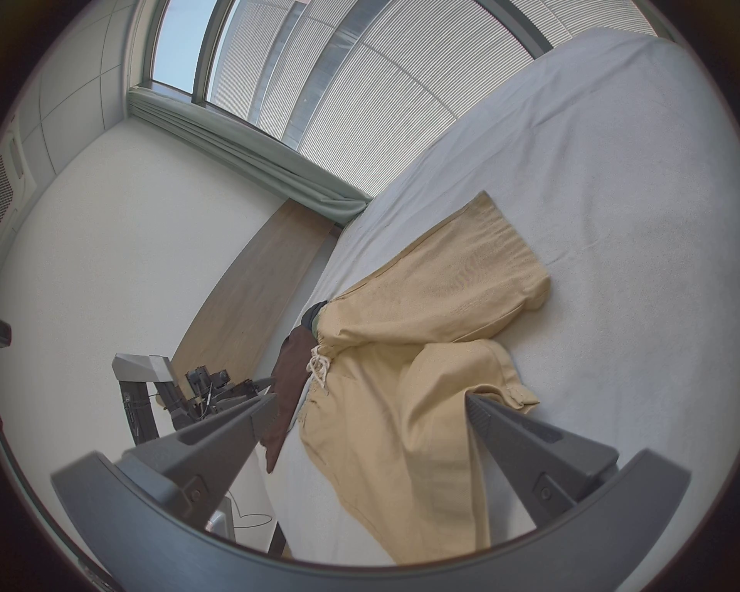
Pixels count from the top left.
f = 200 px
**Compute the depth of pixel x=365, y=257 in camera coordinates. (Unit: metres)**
~0.628m.

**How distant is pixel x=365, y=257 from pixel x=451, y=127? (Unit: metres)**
~0.742m.

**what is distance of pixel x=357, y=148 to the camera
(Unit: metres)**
~1.021m.

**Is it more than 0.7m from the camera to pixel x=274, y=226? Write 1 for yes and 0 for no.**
1

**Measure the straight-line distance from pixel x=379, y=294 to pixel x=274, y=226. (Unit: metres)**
~1.146m.

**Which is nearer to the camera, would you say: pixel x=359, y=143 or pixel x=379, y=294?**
Pixel x=379, y=294.

